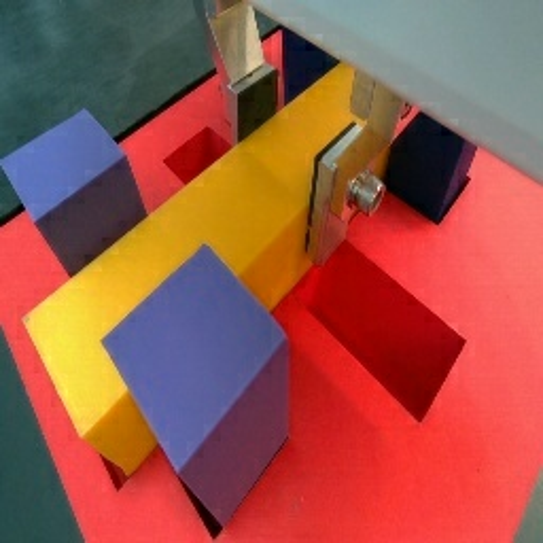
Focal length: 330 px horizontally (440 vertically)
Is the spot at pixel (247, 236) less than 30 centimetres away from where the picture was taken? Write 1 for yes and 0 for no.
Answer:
1
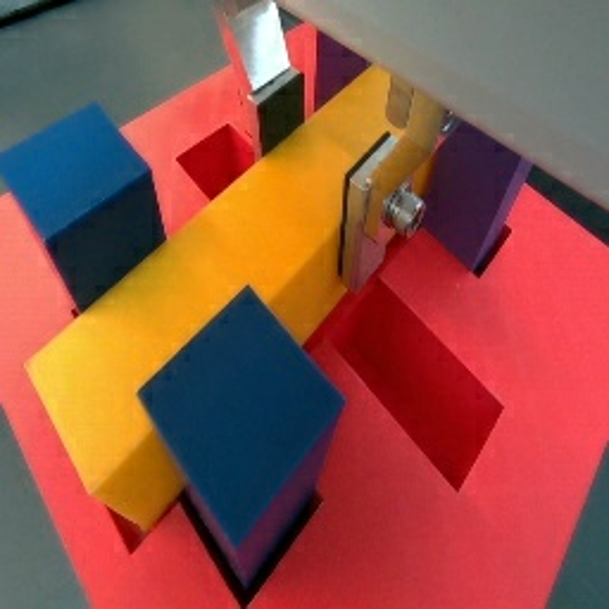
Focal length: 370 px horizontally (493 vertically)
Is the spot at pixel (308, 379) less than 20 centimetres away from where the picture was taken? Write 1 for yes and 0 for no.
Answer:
1
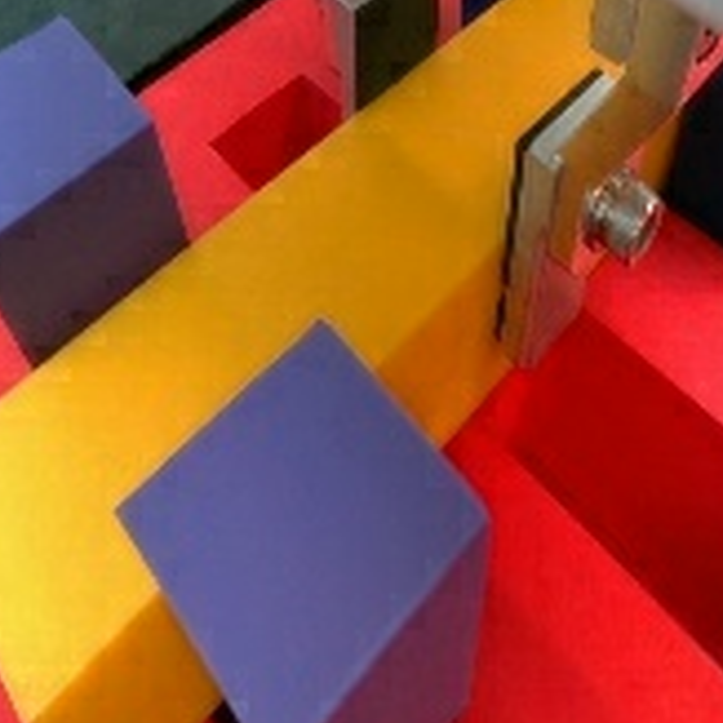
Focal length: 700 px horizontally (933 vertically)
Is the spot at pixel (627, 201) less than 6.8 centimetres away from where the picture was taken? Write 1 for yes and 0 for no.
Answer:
0
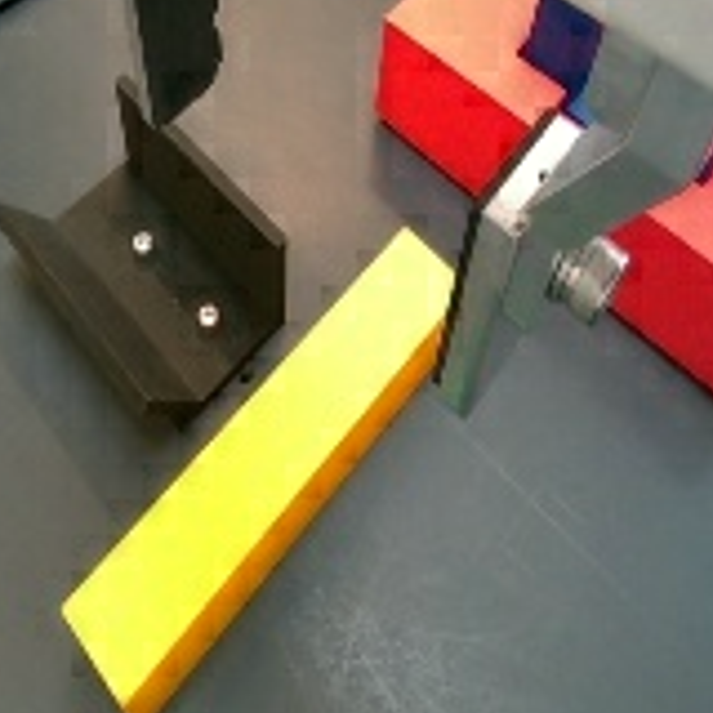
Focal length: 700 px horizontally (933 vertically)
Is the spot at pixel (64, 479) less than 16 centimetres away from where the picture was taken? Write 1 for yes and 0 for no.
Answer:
0
